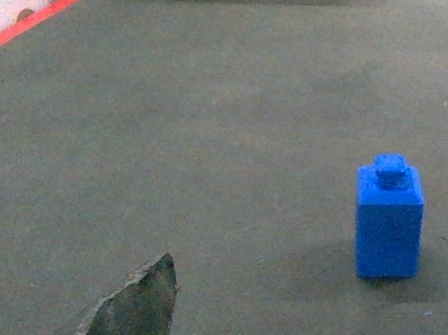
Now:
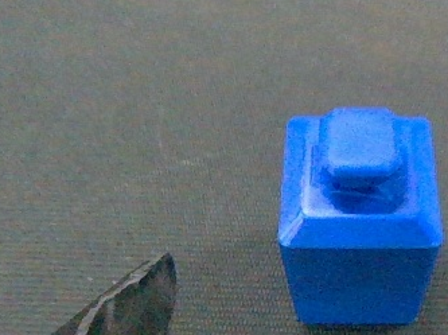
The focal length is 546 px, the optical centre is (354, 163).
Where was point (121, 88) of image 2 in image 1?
[252, 183]
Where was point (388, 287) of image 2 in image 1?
[402, 237]
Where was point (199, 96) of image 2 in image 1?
[295, 187]
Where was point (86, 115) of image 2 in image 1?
[235, 194]
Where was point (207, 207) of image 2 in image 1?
[305, 232]
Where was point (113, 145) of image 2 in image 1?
[252, 207]
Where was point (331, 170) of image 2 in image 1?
[380, 172]
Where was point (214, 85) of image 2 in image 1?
[302, 183]
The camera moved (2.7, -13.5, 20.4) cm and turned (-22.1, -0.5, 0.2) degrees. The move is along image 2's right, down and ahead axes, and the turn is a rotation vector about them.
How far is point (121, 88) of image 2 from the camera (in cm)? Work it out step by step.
In image 1: (252, 183)
Lens distortion: small
Without the rotation = (252, 183) rotated by (22.1, 0.5, -0.2) degrees = (250, -35)
Parallax in x = 250 - 121 = 129 px
Pixels from centre = 250 - 354 = -104 px
Depth = (focal length * move right - pixels from centre * move ahead) / parallax = (546 * 2.7 - (-104) * 20.4) / 129 = (1474.2 - (-2121.6)) / 129 = 3595.8 / 129 = 27.9 cm
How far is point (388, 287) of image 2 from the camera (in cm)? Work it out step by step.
In image 1: (402, 237)
Lens distortion: small
Without the rotation = (402, 237) rotated by (22.1, 0.5, -0.2) degrees = (408, 23)
Parallax in y = 23 - 287 = -264 px
Pixels from centre = 23 - 163 = -140 px
Depth = (focal length * move down - pixels from centre * move ahead) / parallax = (546 * (-13.5) - (-140) * 20.4) / (-264) = (-7371 - (-2856)) / (-264) = -4515 / (-264) = 17.1 cm
